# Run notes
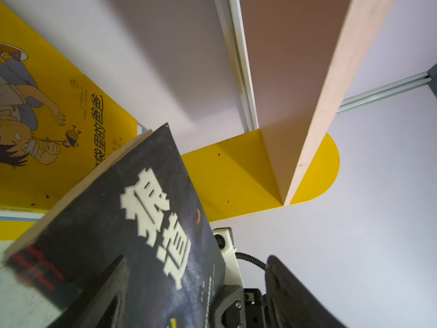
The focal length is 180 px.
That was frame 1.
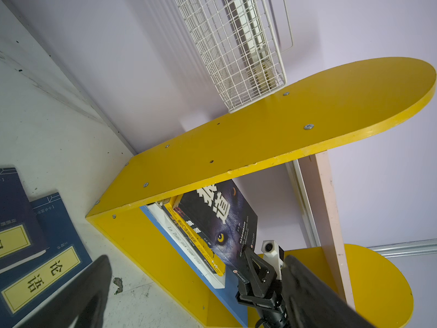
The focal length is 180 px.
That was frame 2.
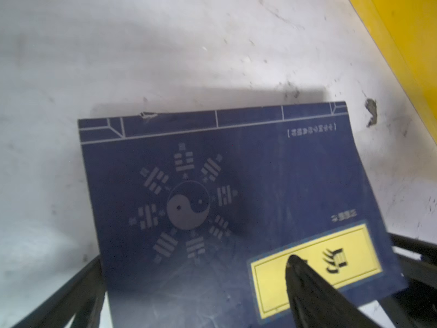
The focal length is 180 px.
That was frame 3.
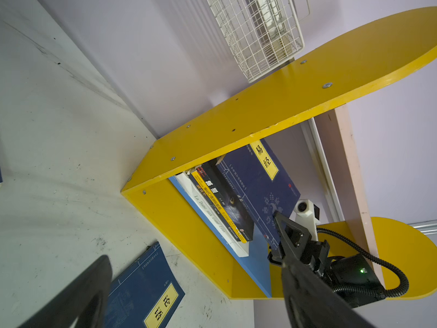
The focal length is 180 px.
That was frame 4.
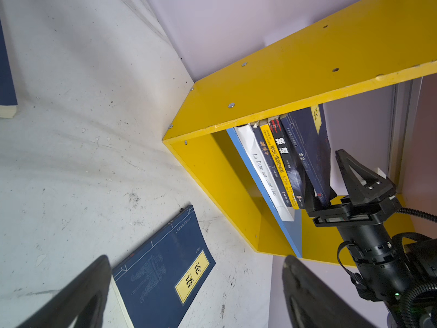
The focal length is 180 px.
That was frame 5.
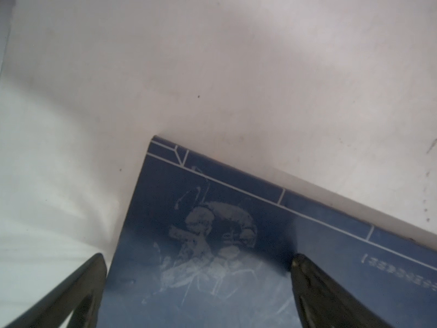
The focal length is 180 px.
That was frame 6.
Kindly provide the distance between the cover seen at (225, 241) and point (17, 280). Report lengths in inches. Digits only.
4.8
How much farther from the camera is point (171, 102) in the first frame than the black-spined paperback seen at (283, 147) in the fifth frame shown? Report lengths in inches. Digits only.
7.9
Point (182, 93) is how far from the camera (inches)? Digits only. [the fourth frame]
19.4
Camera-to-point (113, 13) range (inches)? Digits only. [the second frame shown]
13.5
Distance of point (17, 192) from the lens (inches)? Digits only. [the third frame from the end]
9.2
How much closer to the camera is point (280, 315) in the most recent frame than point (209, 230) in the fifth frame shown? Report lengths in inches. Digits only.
13.1
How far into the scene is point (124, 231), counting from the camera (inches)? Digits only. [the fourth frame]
14.5
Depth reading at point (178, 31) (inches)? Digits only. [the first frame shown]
12.1
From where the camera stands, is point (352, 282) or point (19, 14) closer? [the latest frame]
point (19, 14)
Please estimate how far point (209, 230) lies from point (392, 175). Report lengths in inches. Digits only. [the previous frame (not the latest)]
19.8
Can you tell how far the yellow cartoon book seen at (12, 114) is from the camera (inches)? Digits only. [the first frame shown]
5.0
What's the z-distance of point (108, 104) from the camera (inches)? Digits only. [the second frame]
17.8
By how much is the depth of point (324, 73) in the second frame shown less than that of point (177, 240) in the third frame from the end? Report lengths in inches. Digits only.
5.9
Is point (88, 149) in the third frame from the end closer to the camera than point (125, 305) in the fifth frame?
no
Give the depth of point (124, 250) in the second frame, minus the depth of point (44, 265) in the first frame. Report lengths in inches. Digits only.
12.8
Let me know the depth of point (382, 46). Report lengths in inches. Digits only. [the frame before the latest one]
8.3
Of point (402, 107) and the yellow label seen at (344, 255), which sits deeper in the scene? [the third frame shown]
point (402, 107)
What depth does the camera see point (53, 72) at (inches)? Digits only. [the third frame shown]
3.0
